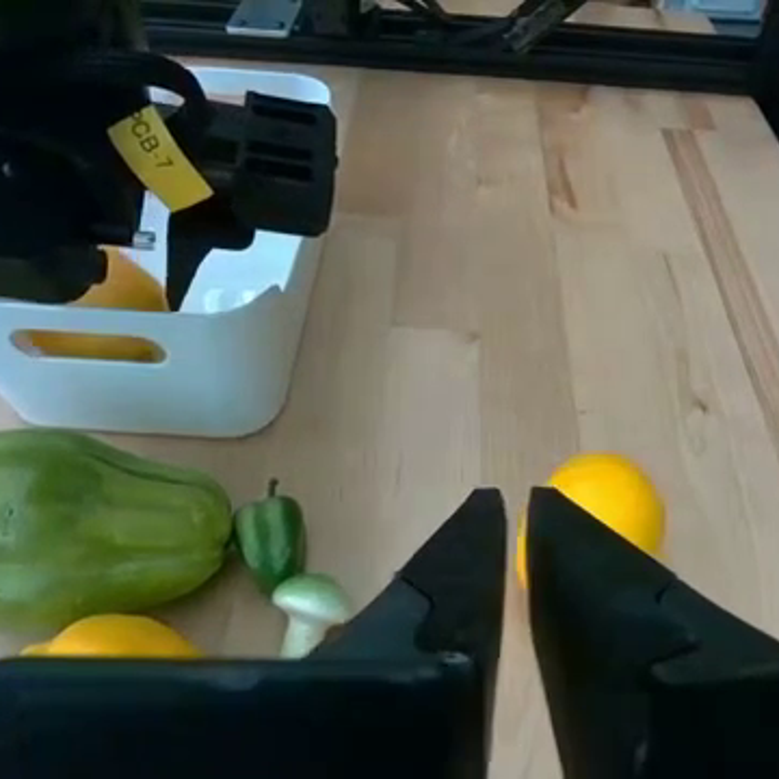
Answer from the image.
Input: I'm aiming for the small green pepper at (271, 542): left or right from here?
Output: Left.
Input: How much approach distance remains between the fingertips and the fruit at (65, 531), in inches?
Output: Approx. 4 inches.
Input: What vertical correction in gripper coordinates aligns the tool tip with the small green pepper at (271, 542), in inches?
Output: Down: 3 inches.
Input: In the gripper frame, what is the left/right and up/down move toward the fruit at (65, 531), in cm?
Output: Left: 14 centimeters, then down: 6 centimeters.
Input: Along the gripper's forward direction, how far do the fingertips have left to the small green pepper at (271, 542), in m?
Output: Approx. 0.13 meters.
